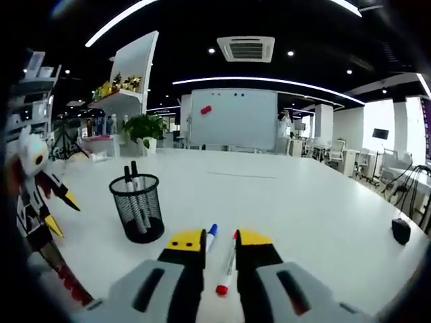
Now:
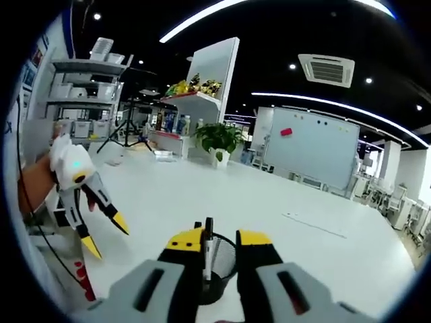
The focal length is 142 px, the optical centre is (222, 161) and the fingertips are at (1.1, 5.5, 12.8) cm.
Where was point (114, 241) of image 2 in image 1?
[73, 223]
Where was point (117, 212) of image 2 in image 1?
[68, 191]
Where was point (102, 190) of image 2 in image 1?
[54, 174]
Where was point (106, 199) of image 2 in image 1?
[58, 180]
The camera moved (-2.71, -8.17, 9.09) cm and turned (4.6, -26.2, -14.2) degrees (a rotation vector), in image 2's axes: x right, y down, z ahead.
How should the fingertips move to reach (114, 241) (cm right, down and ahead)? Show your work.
Match in image 1: (73, 223)
Lens distortion: too large to triangulate
Depth ≈ 19.3 cm
Right of the camera ≈ -22.2 cm
Down from the camera ≈ 16.4 cm
From the fingertips = (right, down, depth) − fingertips = (-22.2, 16.4, 19.3) − (1.1, 5.5, 12.8) = (-23.3, 10.9, 6.5) cm
Is that point where the fingertips would close? no
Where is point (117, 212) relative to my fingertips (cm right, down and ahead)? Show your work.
Match in image 1: (68, 191)
Lens distortion: too large to triangulate
Depth ≈ 19.8 cm
Right of the camera ≈ -19.6 cm
Down from the camera ≈ 9.6 cm
From the fingertips = (right, down, depth) − fingertips = (-19.6, 9.6, 19.8) − (1.1, 5.5, 12.8) = (-20.7, 4.1, 7.0) cm
Is that point where the fingertips would close? no
